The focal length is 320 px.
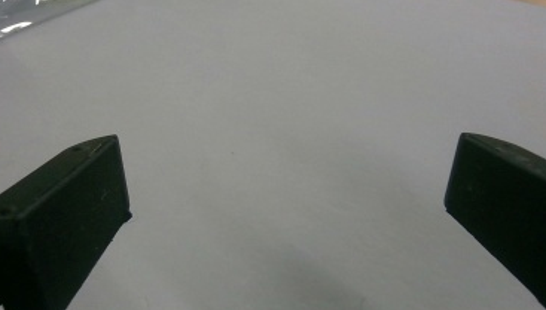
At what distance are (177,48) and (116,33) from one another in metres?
0.063

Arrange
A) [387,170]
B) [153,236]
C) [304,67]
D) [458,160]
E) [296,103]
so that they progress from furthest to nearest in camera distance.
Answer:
1. [304,67]
2. [296,103]
3. [387,170]
4. [153,236]
5. [458,160]

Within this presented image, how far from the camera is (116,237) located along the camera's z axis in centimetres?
15.5

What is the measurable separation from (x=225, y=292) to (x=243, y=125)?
3.97 inches

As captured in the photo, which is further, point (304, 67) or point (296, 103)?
point (304, 67)

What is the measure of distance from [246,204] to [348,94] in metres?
0.109

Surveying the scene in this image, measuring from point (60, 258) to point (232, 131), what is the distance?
14.6 centimetres

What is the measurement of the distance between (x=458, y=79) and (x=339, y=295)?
18.1cm

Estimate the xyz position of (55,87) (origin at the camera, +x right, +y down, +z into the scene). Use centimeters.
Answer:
(-15.8, -4.9, 22.8)

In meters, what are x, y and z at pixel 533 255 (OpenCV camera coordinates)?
(0.055, 0.021, 0.069)

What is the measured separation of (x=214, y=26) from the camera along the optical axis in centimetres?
27.9

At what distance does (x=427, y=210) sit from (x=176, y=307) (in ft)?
0.424

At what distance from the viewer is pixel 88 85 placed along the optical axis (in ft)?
0.750

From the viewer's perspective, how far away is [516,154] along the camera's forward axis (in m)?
0.076

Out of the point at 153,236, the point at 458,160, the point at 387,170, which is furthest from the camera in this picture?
the point at 387,170

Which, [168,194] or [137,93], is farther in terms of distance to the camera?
[137,93]

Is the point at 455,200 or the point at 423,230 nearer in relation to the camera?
the point at 455,200

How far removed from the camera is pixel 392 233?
159 mm

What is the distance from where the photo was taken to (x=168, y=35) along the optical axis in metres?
0.271

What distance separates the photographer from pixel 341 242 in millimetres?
156

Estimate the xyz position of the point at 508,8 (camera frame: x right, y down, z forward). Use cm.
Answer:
(21.4, -13.4, 29.9)

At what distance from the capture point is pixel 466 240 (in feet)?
0.516

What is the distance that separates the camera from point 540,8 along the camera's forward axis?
299 millimetres
